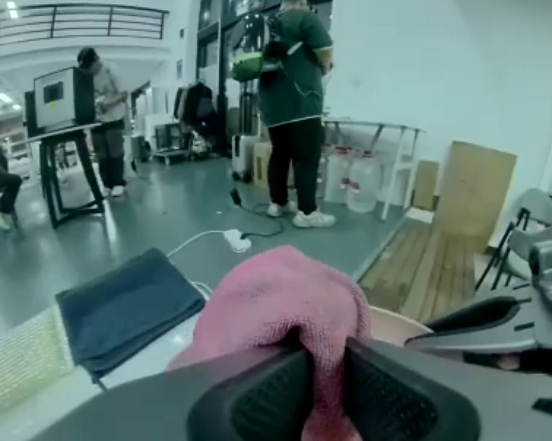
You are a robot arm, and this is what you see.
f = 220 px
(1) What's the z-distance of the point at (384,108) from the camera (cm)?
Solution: 198.4 centimetres
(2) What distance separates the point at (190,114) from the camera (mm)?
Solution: 3945 millimetres
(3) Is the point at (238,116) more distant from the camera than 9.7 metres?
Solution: no
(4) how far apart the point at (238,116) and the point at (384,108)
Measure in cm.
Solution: 275.1 centimetres
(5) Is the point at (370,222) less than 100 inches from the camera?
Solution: yes
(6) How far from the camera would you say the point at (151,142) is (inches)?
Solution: 201.2 inches
